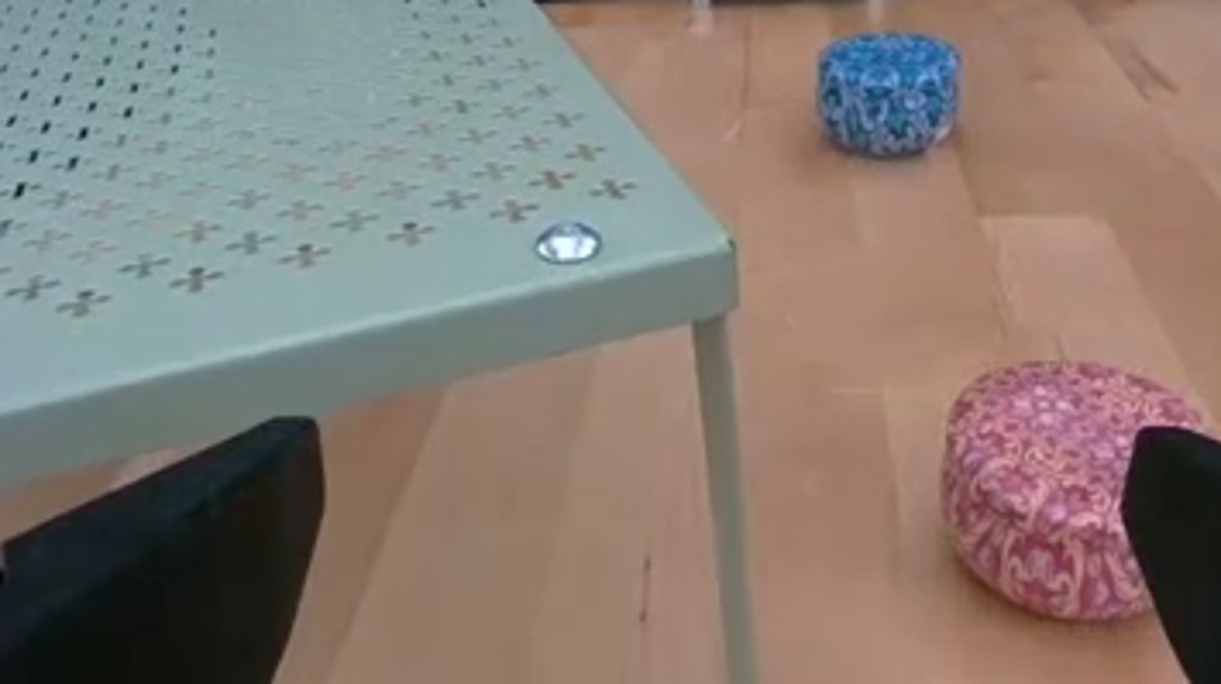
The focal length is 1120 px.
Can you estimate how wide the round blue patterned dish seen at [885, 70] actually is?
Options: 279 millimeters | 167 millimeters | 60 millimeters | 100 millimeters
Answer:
60 millimeters
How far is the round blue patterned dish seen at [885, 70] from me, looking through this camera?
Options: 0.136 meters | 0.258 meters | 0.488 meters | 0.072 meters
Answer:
0.488 meters
